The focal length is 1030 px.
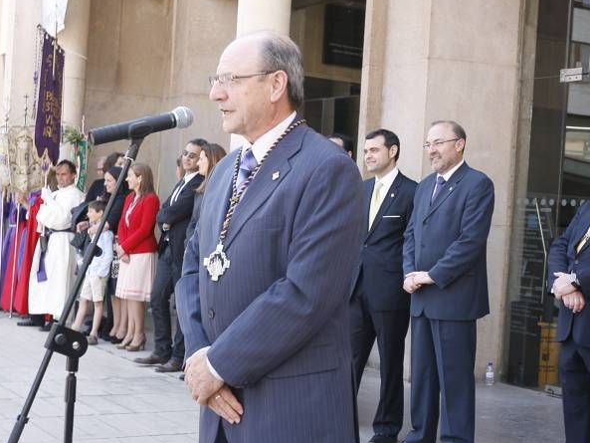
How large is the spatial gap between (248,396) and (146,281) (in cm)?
755

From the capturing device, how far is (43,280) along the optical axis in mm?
11906

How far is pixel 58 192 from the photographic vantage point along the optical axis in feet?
39.4

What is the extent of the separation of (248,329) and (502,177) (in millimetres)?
6982

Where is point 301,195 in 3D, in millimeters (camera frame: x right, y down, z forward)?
(21, -78, 3121)

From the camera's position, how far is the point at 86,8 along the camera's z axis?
1456 centimetres

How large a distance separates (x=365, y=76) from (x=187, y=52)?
5388 mm

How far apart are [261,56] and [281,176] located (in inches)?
15.1

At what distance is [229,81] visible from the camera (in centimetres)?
324

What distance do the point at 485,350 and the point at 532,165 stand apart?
1779 millimetres

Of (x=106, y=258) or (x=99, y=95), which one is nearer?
(x=106, y=258)

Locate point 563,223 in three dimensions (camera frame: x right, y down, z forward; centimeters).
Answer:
(241, 2, 934)

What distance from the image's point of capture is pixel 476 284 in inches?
254

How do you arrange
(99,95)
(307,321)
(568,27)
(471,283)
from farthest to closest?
1. (99,95)
2. (568,27)
3. (471,283)
4. (307,321)

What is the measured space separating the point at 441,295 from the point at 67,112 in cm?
943

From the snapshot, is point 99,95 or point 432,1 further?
point 99,95

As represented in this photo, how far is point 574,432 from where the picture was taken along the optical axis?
5.84 meters

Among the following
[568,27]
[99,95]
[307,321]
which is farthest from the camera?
[99,95]

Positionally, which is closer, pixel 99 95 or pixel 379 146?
pixel 379 146

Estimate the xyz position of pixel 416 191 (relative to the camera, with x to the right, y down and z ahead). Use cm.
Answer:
(81, -20, 694)

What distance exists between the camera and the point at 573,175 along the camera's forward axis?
9284 millimetres

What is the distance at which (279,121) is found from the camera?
332 cm

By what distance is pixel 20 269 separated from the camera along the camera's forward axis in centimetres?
1289
